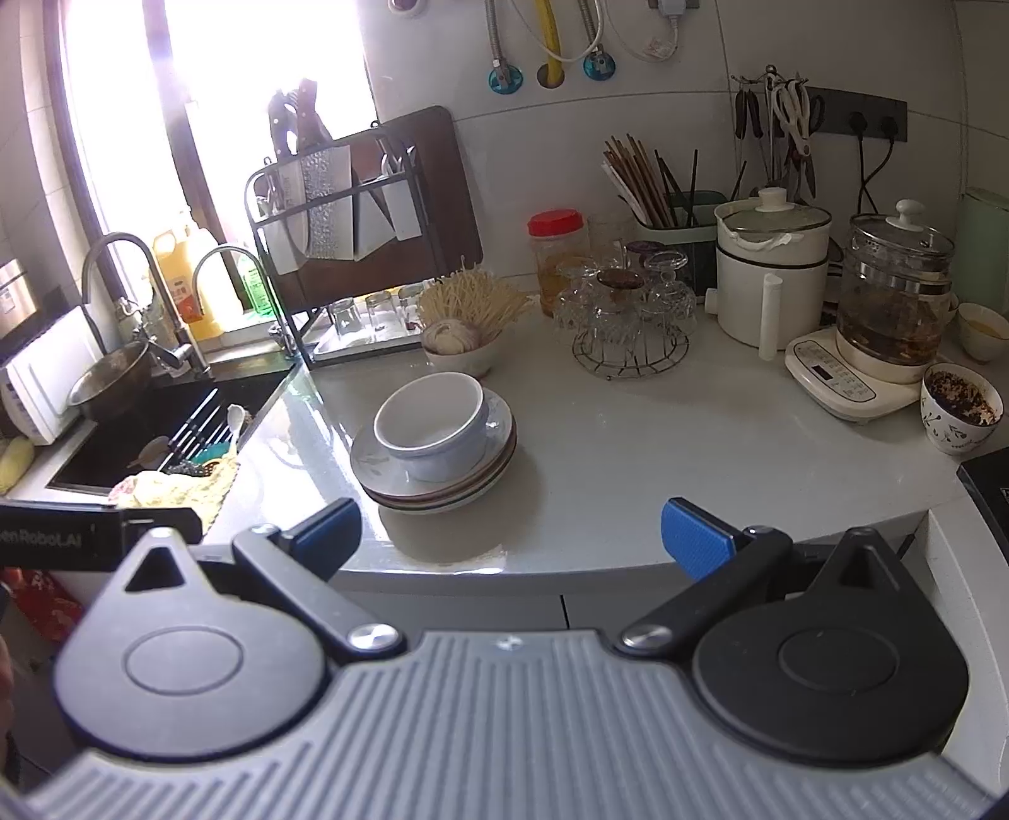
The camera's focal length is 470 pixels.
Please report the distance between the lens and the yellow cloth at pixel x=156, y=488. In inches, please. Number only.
22.3
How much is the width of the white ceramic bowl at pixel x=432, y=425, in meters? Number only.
0.114
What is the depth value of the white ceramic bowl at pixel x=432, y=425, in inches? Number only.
20.5
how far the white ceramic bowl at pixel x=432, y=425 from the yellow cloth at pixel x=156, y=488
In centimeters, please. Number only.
48.6
